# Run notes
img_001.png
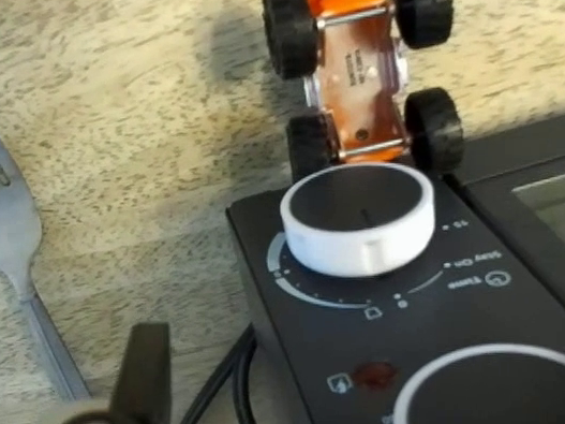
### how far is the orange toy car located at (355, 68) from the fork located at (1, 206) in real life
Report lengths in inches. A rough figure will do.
approximately 5 in

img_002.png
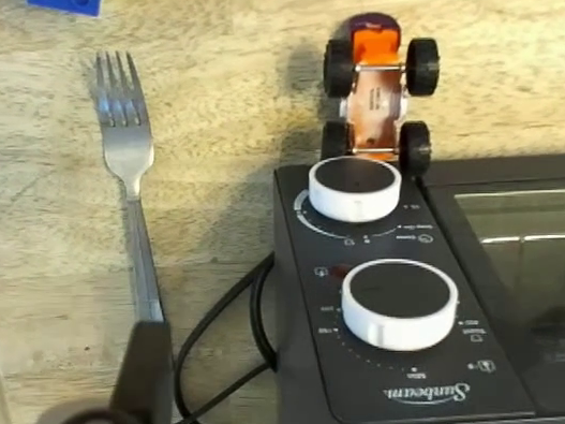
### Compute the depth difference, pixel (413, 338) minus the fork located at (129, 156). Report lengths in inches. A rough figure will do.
approximately -5 in

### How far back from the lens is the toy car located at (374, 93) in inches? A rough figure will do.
approximately 16 in

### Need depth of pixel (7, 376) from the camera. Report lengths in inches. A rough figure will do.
approximately 19 in

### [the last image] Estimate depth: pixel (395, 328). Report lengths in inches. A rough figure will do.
approximately 11 in

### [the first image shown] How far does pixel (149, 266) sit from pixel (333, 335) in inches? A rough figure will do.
approximately 4 in

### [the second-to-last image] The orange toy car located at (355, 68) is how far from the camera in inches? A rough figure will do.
approximately 10 in

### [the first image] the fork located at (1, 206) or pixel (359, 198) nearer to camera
pixel (359, 198)

